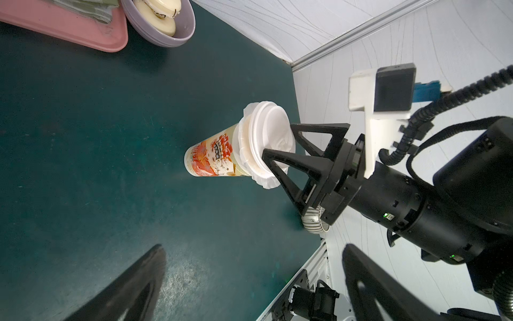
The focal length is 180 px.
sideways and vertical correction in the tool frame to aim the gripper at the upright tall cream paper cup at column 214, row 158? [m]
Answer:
Left by 0.061 meters, down by 0.038 meters
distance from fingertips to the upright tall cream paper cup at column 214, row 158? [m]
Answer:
Approximately 0.194 meters
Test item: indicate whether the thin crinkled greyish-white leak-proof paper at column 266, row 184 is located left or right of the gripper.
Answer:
Right
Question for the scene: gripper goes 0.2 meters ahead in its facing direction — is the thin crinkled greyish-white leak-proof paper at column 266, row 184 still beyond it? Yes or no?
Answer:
No
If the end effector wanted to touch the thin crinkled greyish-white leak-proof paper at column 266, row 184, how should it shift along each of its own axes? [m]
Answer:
Right by 0.016 meters, down by 0.046 meters, forward by 0.129 meters
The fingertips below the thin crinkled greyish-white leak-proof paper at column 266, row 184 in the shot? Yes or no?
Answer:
Yes
